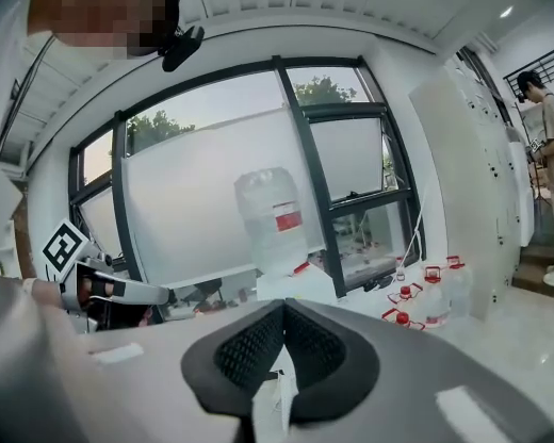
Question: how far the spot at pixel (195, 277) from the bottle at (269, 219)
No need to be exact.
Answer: roughly 0.98 metres

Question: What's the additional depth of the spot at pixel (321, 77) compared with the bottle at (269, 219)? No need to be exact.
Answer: roughly 0.68 metres

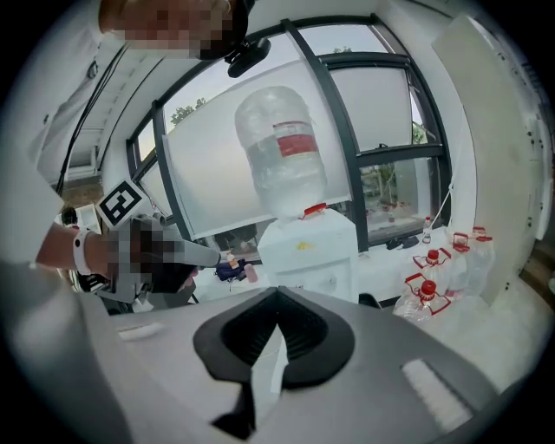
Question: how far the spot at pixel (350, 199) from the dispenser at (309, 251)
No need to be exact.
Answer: roughly 0.71 metres

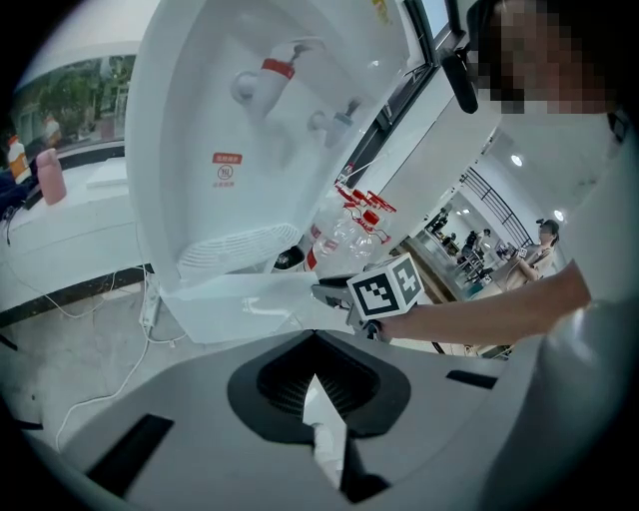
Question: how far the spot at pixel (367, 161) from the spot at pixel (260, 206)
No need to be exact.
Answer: roughly 1.40 metres

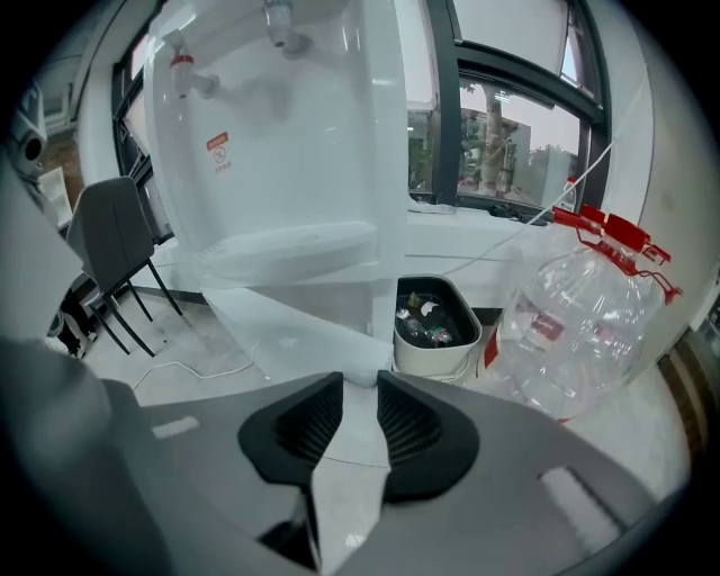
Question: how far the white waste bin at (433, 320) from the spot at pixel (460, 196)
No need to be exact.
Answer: roughly 0.53 metres

